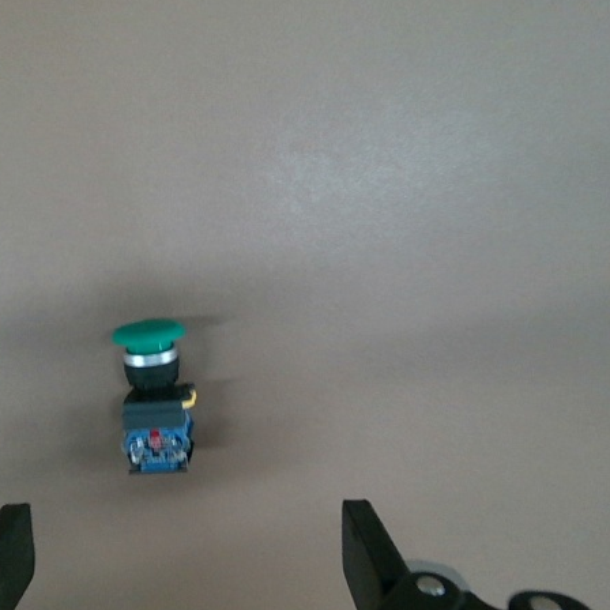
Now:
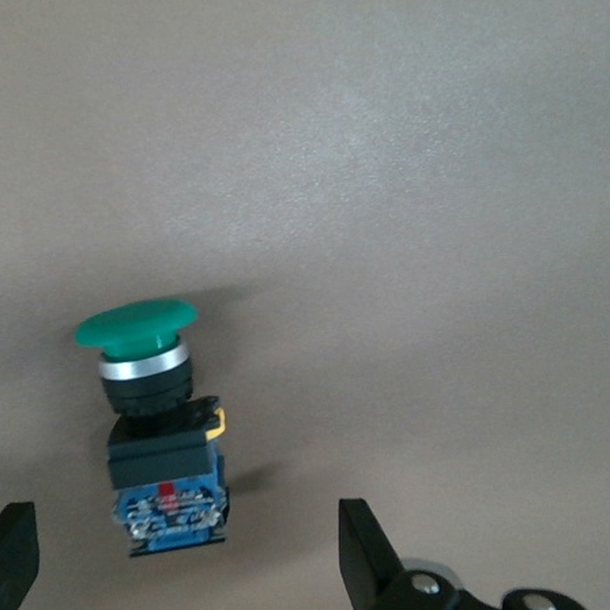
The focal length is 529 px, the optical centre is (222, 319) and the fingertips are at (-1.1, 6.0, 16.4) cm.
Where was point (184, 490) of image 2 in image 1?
[165, 435]
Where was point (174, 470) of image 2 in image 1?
[161, 423]
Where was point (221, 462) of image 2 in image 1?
[190, 421]
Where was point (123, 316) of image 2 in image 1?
[140, 328]
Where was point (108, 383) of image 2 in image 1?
[127, 367]
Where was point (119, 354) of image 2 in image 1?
[135, 350]
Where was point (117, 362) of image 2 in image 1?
[134, 355]
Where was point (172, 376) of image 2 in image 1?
[166, 367]
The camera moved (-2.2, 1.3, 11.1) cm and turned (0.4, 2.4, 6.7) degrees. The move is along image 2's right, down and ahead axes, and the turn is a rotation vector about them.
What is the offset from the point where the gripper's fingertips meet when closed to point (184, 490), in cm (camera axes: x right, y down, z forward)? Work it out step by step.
Match in image 1: (165, 435)
Lens distortion: small
Without the rotation = (165, 435) rotated by (-0.4, -2.4, -6.7) degrees = (157, 447)
Shift in y = 447 - 490 = -43 px
Pixels from centre = 447 - 319 = 128 px
Depth = (focal length * move down - pixels from centre * move ahead) / shift = (529 * 1.3 - 128 * 11.1) / (-43) = (687.7 - 1420.8) / (-43) = -733.1 / (-43) = 17.0 cm
Right of the camera = (x - centre x) * depth / focal length = (184 - 222) * 17.0 / 529 = -1.2 cm
Down from the camera = (y - centre y) * depth / focal length = (490 - 319) * 17.0 / 529 = 5.5 cm
From the fingertips = (right, down, depth) - fingertips = (-1.2, 5.5, 17.0) - (-1.1, 6.0, 16.4) = (-0.1, -0.5, 0.6) cm
Between the fingers? maybe
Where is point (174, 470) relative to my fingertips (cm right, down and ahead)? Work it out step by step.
Match in image 1: (161, 423)
Lens distortion: small
Without the rotation = (161, 423) rotated by (-0.4, -2.4, -6.7) degrees = (151, 435)
Shift in y = 435 - 470 = -35 px
Pixels from centre = 435 - 319 = 116 px
Depth = (focal length * move down - pixels from centre * move ahead) / shift = (529 * 1.3 - 116 * 11.1) / (-35) = (687.7 - 1287.6) / (-35) = -599.9 / (-35) = 17.1 cm
Right of the camera = (x - centre x) * depth / focal length = (174 - 222) * 17.1 / 529 = -1.6 cm
Down from the camera = (y - centre y) * depth / focal length = (470 - 319) * 17.1 / 529 = 4.9 cm
From the fingertips = (right, down, depth) - fingertips = (-1.6, 4.9, 17.1) - (-1.1, 6.0, 16.4) = (-0.5, -1.1, 0.7) cm
Between the fingers? maybe
